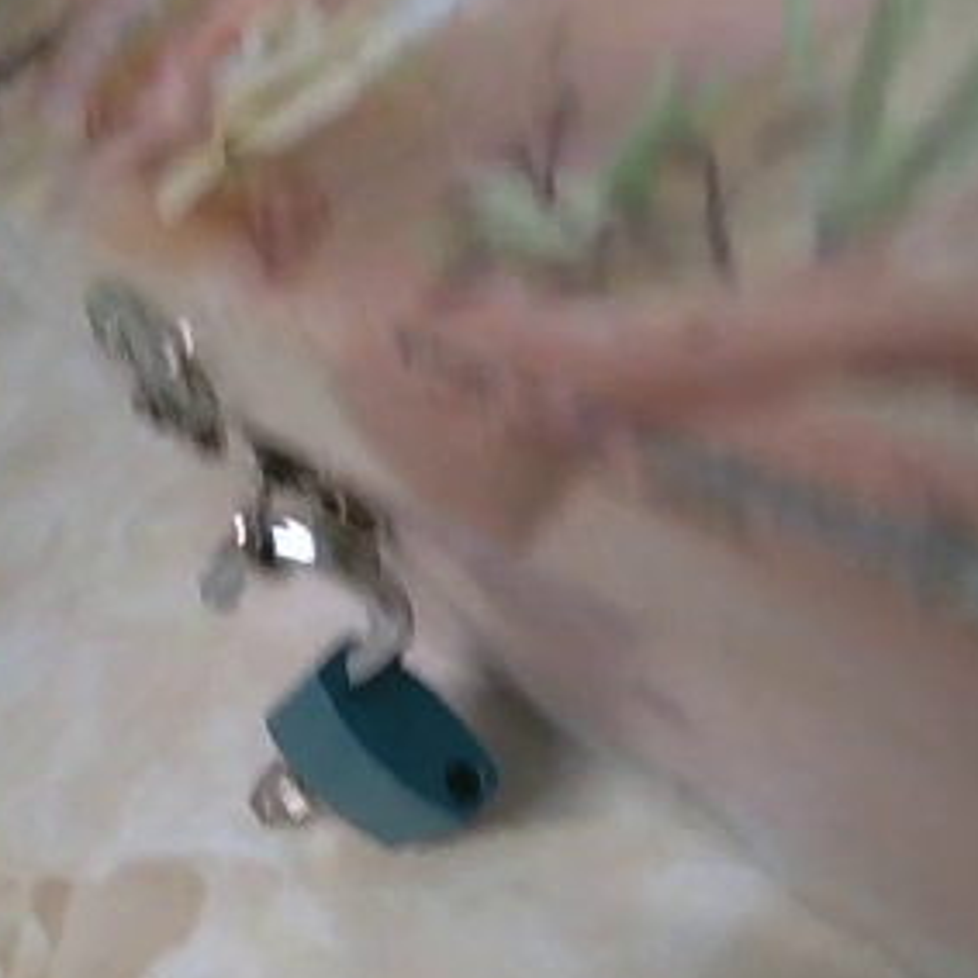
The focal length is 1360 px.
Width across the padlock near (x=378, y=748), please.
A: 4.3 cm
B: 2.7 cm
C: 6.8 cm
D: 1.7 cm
B
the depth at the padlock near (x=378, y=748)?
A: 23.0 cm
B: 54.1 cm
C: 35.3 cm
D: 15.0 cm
D
